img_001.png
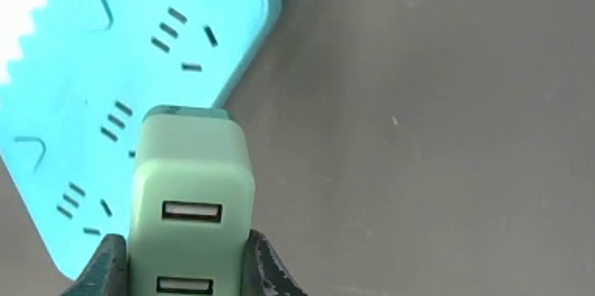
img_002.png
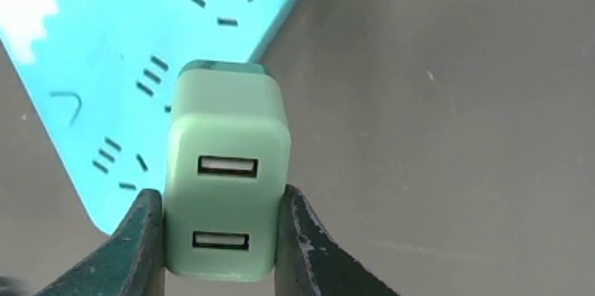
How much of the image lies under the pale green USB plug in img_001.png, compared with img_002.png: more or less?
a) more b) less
b)

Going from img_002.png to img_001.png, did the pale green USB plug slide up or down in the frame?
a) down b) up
a)

